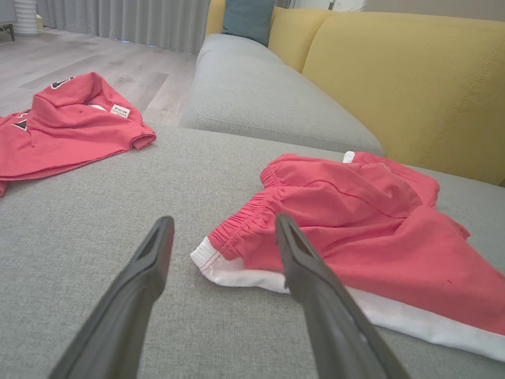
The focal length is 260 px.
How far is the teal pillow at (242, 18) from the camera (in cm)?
242.9
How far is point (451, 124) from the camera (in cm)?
59.4
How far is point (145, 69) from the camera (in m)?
2.25
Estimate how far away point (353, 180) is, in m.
0.24
